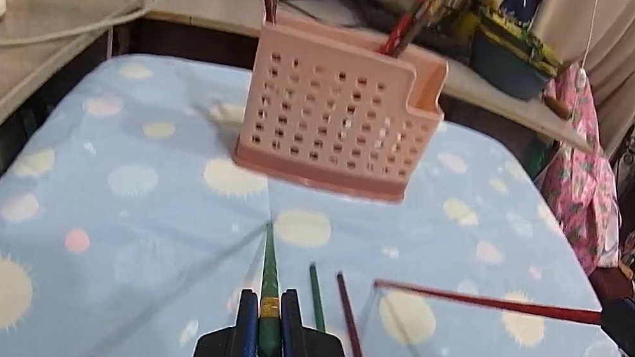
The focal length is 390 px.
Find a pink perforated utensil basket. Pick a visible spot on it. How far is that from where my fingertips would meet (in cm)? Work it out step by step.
Where the fingertips would meet: pixel (268, 299), depth ≈ 13.1 cm
Pink perforated utensil basket: pixel (340, 116), depth ≈ 34.2 cm
Ahead = object depth - fingertip depth = 34.2 - 13.1 = 21.1 cm
Right of the fingertips ≈ 6.4 cm
Down from the fingertips ≈ -10.7 cm
Total distance = √(ahead² + right² + down²) = √(21.1² + 6.4² + (-10.7)²) = 24.5 cm
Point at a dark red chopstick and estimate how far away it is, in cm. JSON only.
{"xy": [443, 295], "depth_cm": 31.7}
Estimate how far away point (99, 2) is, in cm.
51.1
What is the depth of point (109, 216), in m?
0.30
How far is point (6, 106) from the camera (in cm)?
28.8
